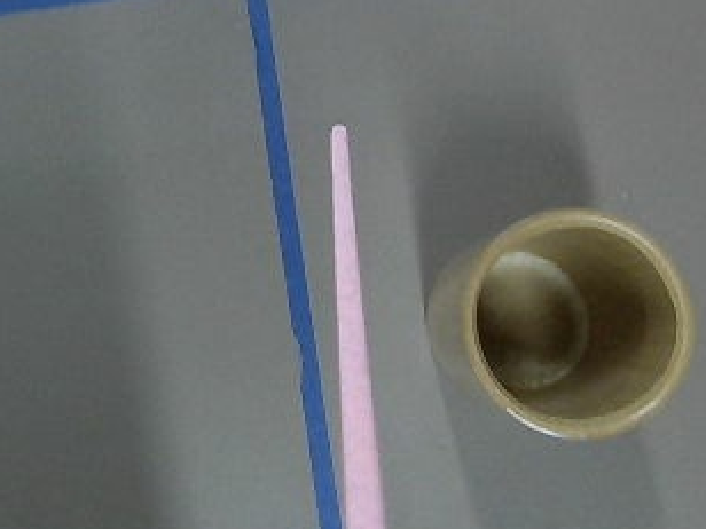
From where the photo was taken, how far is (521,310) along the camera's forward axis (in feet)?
1.68

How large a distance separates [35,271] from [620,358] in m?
0.27

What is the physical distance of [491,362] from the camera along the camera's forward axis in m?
0.51

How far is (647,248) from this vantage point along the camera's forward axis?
40.2cm

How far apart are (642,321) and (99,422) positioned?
25.2 cm

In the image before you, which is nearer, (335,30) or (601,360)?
(601,360)

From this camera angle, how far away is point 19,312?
0.51 meters

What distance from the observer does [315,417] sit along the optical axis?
1.675 feet

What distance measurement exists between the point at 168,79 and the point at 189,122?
0.96 inches

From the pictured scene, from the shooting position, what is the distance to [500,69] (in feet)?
1.70

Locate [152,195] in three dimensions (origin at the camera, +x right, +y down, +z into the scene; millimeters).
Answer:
(-98, -33, 512)

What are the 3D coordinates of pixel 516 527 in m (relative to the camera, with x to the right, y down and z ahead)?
(0.075, 0.121, 0.512)

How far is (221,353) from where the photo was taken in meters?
0.51

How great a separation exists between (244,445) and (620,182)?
0.721ft

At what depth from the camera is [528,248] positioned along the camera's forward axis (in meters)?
0.50

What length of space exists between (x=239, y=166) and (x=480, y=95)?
0.12m

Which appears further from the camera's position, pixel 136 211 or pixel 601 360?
pixel 136 211

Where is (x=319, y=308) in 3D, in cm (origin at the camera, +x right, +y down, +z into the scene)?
(-1.6, 2.1, 51.2)

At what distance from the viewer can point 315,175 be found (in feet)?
1.69

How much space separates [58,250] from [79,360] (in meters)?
0.05
